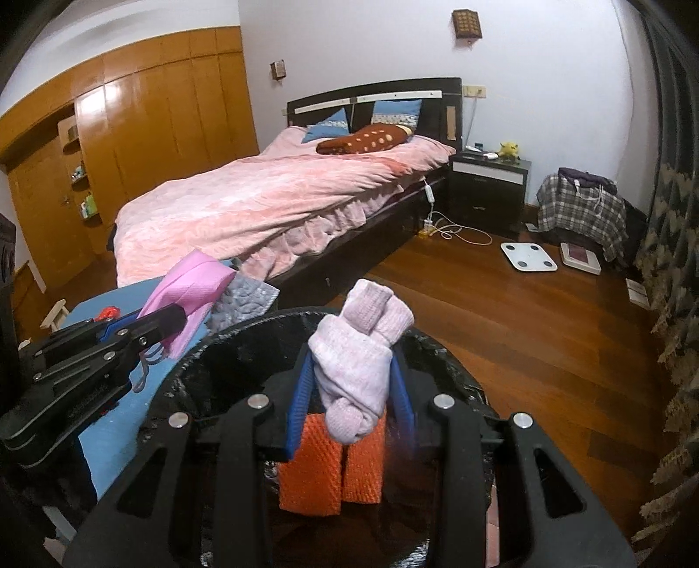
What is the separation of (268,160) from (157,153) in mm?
1802

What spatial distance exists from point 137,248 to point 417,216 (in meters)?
1.41

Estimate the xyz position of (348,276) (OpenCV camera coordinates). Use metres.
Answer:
(-0.010, -0.046, 1.212)

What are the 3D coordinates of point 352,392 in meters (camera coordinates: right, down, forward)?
(0.001, 0.042, 0.101)

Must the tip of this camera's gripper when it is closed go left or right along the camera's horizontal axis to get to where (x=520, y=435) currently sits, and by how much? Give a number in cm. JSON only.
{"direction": "right", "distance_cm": 4.7}

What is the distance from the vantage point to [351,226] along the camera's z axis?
113.0cm

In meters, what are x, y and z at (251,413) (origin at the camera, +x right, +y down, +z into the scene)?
(-0.030, 0.038, 0.071)

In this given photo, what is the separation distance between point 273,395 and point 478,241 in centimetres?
161.3

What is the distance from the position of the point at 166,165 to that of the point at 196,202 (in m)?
2.33

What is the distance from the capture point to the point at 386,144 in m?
1.46

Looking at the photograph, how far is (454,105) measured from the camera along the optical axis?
1.47 m

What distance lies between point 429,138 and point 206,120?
2.69 meters

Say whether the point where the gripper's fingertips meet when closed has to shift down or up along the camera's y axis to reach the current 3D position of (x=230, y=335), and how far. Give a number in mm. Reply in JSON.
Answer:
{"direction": "down", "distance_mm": 26}

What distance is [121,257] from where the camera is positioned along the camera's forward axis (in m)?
0.61

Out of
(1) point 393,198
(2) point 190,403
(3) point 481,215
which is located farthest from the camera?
(3) point 481,215

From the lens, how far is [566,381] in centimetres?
65.4

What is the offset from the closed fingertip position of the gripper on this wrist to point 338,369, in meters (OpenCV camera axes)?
(-0.006, -0.004, -0.027)

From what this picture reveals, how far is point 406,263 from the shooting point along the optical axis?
1345 millimetres

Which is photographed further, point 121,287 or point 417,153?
point 417,153

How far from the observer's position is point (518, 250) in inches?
51.58

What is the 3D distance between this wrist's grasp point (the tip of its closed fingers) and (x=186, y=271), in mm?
121

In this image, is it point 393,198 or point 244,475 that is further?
point 393,198

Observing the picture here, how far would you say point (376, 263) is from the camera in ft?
4.46

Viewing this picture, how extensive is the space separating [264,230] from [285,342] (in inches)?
23.03

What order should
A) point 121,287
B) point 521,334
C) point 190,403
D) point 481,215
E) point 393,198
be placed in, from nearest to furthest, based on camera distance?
point 190,403
point 121,287
point 521,334
point 393,198
point 481,215

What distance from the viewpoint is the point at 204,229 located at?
28.85 inches

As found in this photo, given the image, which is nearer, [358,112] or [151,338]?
[151,338]
